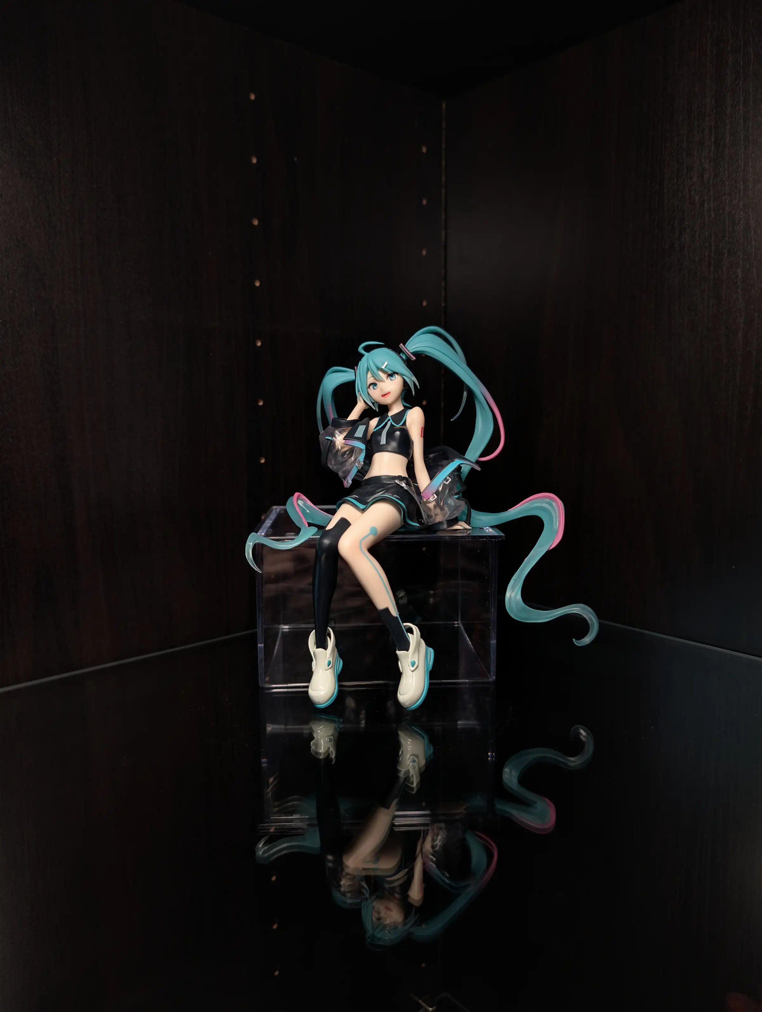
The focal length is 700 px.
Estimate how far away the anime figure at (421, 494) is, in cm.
31.5
